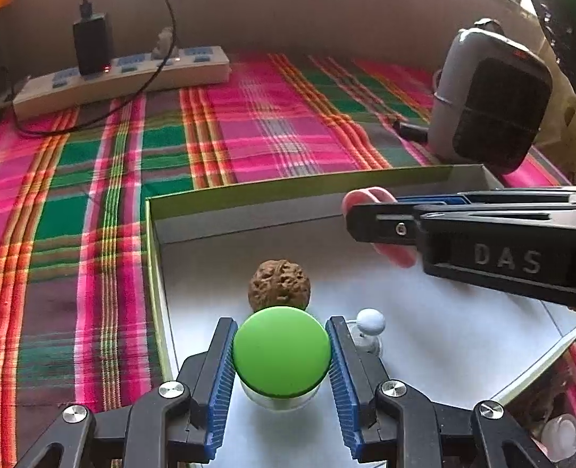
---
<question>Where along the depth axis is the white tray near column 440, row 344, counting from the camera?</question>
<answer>Its depth is about 15.5 cm.</answer>
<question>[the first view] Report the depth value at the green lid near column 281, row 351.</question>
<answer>10.3 cm or so.</answer>
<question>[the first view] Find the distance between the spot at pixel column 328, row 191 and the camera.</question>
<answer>It's 18.9 cm away.</answer>
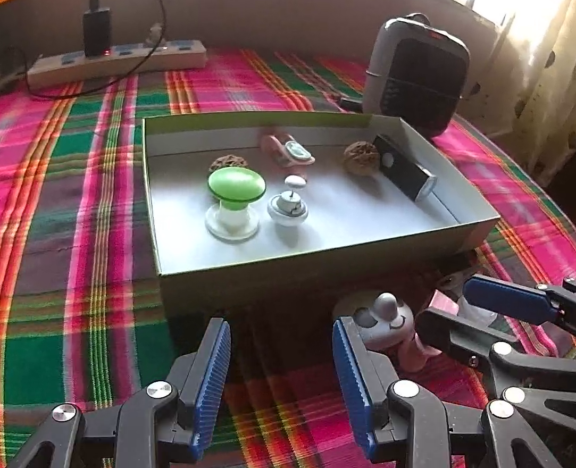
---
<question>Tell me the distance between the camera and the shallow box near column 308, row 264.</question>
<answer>About 15.3 cm.</answer>
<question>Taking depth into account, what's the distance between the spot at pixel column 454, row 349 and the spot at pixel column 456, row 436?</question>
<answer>They're about 6.4 cm apart.</answer>
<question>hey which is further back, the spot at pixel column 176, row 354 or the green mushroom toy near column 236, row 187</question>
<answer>That's the green mushroom toy near column 236, row 187.</answer>
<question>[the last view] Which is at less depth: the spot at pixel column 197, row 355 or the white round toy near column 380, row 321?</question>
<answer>The spot at pixel column 197, row 355, I think.</answer>
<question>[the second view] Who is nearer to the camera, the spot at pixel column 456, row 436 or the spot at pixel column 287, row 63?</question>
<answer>The spot at pixel column 456, row 436 is closer to the camera.</answer>
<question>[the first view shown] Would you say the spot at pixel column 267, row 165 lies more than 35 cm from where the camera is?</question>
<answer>No</answer>
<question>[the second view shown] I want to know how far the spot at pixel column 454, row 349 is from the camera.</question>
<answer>Around 11.9 cm.</answer>
